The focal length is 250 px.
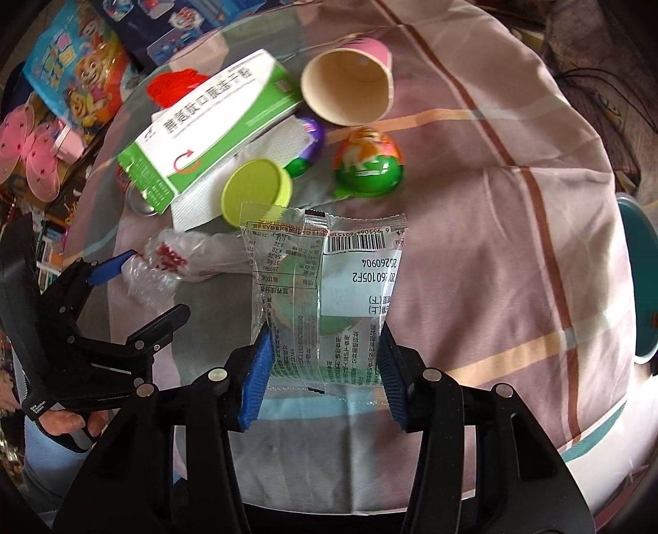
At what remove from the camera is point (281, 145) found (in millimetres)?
186

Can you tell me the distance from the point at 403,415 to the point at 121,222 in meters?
0.390

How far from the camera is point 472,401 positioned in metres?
0.064

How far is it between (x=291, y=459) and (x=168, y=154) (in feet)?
0.818

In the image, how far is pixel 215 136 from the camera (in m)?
0.171

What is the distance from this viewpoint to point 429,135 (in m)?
0.181

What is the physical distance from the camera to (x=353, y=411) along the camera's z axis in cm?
14.5

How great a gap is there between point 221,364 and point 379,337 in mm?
136

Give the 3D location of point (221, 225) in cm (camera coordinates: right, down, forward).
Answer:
(-9.2, -3.5, 20.8)

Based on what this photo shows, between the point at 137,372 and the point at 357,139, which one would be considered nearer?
the point at 137,372

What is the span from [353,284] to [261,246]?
1.76 inches

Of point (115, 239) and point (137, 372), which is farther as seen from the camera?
point (115, 239)

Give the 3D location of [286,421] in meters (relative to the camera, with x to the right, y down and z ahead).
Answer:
(-0.028, 0.110, 0.152)

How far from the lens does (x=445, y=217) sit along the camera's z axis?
15.6cm

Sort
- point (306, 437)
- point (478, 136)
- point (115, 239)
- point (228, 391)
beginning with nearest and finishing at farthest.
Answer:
1. point (228, 391)
2. point (306, 437)
3. point (478, 136)
4. point (115, 239)

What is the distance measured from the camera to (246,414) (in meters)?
0.066

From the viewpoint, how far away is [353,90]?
7.13 inches
